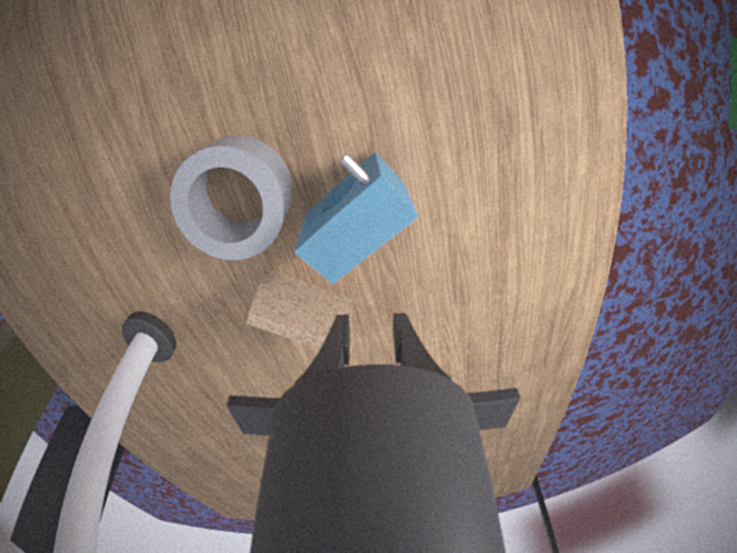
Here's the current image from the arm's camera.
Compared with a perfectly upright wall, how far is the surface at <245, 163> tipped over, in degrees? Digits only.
90
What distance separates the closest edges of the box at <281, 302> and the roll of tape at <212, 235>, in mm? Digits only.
40
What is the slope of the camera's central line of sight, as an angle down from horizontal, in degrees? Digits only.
56
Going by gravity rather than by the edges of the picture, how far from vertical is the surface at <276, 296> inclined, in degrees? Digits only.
0
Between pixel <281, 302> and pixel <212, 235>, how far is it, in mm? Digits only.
99
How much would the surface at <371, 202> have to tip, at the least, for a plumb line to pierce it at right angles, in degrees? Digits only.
0
